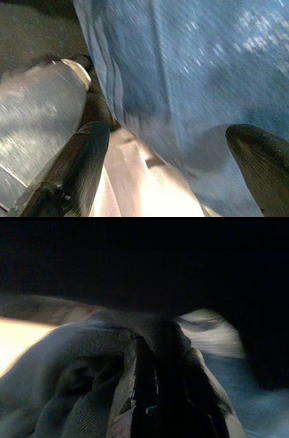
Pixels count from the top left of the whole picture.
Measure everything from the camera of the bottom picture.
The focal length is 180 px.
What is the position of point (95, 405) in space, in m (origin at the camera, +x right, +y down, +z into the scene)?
(-0.023, 0.035, 0.085)

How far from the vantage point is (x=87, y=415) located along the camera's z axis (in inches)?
3.19

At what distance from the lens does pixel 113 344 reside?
0.107 meters

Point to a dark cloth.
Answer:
(90, 370)

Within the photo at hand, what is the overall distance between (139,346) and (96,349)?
3.6 centimetres

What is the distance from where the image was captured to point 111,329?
100 mm

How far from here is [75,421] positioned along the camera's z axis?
0.081 metres

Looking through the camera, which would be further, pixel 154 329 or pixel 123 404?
pixel 154 329

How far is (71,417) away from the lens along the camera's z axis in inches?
3.30

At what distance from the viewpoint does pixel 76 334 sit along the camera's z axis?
101mm

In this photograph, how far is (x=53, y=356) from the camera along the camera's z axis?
0.358 ft

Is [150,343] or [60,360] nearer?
[150,343]

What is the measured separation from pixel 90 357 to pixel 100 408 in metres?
0.035

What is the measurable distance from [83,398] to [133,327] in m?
0.044

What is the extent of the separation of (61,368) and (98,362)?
0.87 inches

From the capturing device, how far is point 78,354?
0.349ft

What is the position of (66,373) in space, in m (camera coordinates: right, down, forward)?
(-0.049, 0.028, 0.113)
